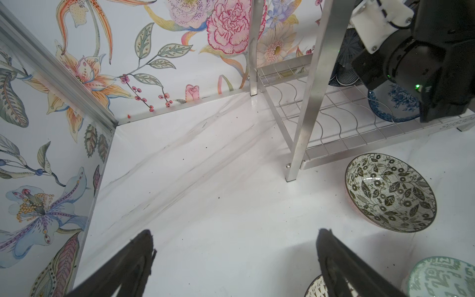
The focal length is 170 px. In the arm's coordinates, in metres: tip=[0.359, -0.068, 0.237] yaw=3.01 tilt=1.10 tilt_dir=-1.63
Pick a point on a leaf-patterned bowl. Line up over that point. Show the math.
Leaf-patterned bowl: pixel (390, 192)
Spot straight below the gripper: (252, 262)
Gap right in the picture ≈ 0.248 m
Gap up in the picture ≈ 0.091 m
Picture right, in the arm's axes = (cos(yaw), sin(yaw)) = (cos(3.01), sin(3.01)) = (-0.991, 0.131)
Picture up, in the arm's axes = (-sin(yaw), cos(yaw)) = (-0.131, -0.991)
Move = gap right × picture right + gap up × picture up = 0.248 × (-0.991, 0.131) + 0.091 × (-0.131, -0.991) = (-0.258, -0.058) m
Goal = tip + move = (0.359, -0.068) + (-0.258, -0.058) = (0.101, -0.126) m
Length of the move = √((-0.258)² + (-0.058)²) = 0.264 m
Lined up already (within 0.02 m)? 0.264 ≥ 0.02, so no
